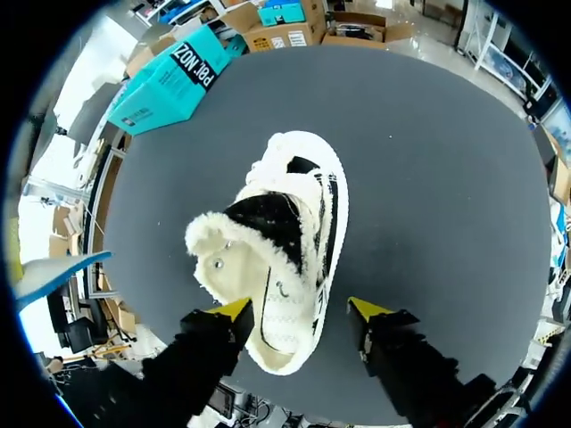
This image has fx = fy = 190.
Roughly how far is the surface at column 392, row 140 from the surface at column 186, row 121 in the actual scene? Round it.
40 cm
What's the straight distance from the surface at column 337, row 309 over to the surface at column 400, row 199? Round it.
I'd say 15 cm.
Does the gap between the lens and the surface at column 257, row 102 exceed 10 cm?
yes
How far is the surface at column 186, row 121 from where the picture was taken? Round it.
The surface at column 186, row 121 sits about 31 cm away.
